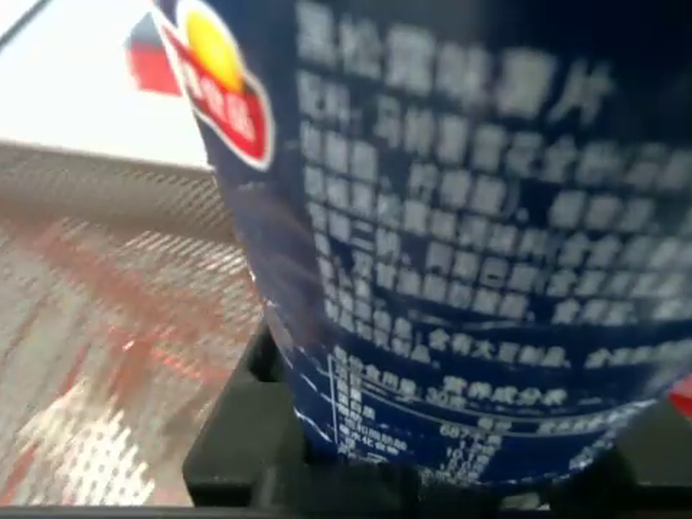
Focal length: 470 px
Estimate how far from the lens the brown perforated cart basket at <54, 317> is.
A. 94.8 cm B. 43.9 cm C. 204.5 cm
B. 43.9 cm
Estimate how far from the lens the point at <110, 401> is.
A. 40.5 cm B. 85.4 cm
A. 40.5 cm
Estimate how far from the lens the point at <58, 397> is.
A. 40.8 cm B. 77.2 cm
A. 40.8 cm
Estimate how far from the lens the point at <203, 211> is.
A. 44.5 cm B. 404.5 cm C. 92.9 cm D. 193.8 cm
A. 44.5 cm
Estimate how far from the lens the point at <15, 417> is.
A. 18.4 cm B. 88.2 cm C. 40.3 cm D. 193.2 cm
C. 40.3 cm
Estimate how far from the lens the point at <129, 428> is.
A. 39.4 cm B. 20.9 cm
A. 39.4 cm
